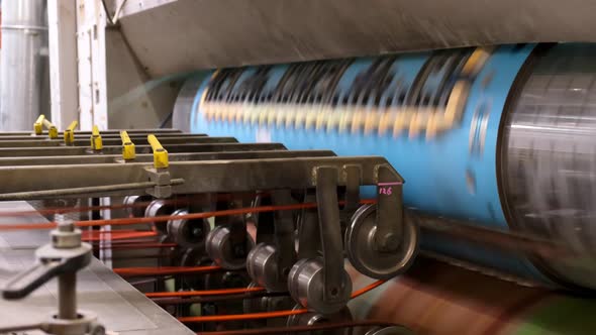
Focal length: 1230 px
Question: Depth to the point at x=273, y=4, please.
Answer: Approximately 2.05 metres.

Question: Depth to the orange cable at pixel x=267, y=313, please.
Answer: Approximately 1.80 metres.

Question: Depth to the point at x=353, y=164, please.
Answer: Approximately 1.67 metres.

Question: Depth to the point at x=573, y=233, please.
Answer: Approximately 1.50 metres.

Question: Depth to the metal bracket at pixel x=329, y=232, please.
Answer: Approximately 1.66 metres.

